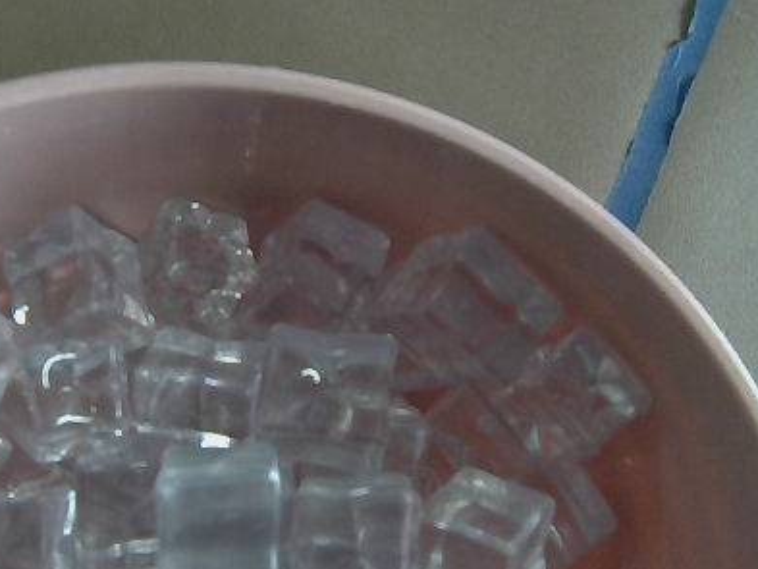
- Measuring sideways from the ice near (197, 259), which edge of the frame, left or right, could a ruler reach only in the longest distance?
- right
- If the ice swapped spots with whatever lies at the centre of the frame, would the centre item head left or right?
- left
